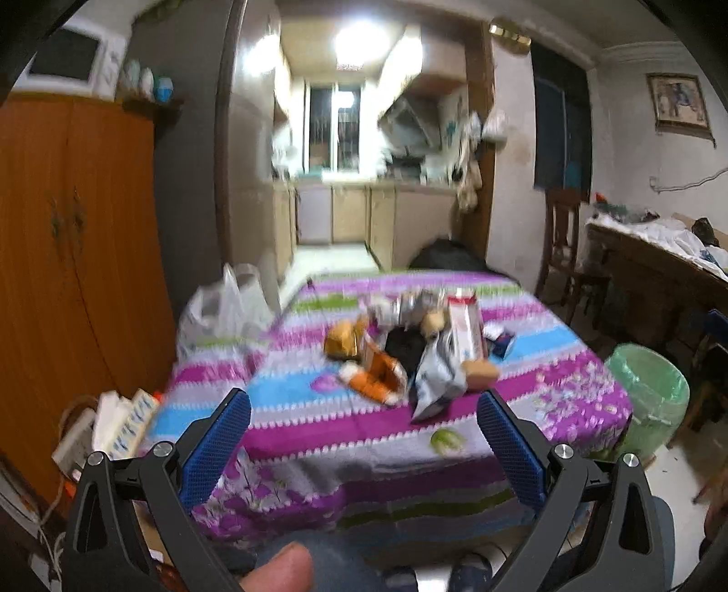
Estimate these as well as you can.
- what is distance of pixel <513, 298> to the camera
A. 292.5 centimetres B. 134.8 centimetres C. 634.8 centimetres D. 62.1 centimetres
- D
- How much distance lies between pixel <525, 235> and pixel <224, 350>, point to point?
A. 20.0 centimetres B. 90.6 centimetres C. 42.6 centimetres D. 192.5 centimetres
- D
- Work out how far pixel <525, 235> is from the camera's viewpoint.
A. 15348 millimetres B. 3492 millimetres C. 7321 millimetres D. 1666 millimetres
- D
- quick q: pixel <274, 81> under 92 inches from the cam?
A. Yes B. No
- A
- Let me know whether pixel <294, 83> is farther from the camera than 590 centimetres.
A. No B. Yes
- A
